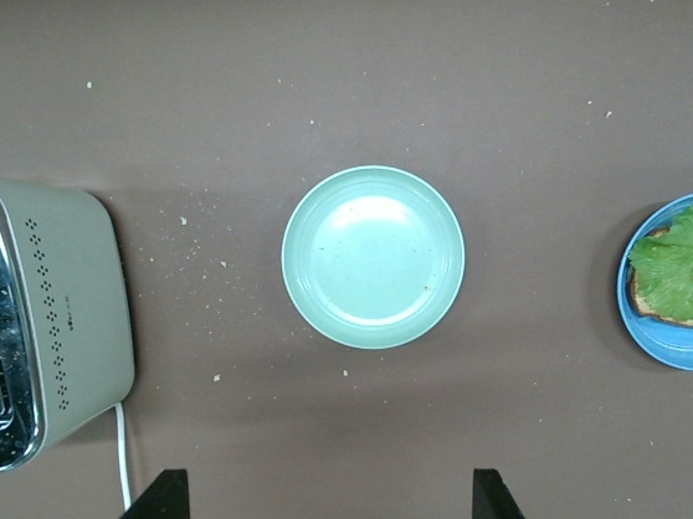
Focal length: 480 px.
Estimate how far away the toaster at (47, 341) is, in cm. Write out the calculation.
Physical size ≈ 23.1 cm
Edge pixels: (47, 186), (47, 445)
Size in the image = 445 − 186 = 259 px
Distance from the camera = focal length × physical size / size in the image = 480 × 23.1 / 259 = 42.8 cm
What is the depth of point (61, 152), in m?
0.528
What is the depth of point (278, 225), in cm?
53.6
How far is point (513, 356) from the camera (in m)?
0.552
